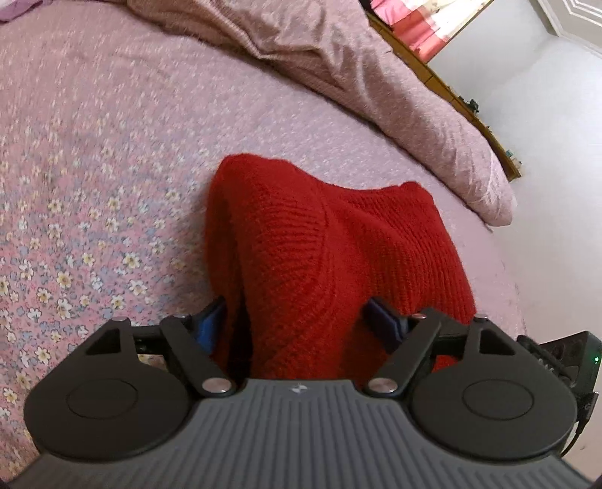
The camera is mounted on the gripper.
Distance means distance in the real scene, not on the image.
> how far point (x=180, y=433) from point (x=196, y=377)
Roughly 2.0 cm.
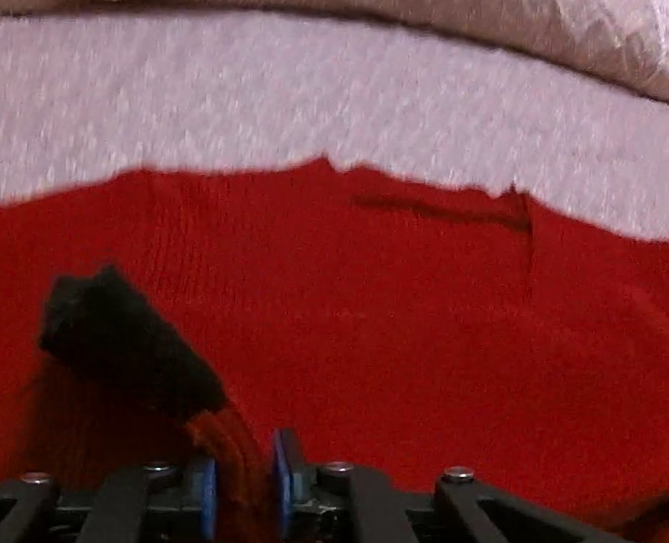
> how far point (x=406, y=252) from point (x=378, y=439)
Roughly 12.9 cm.
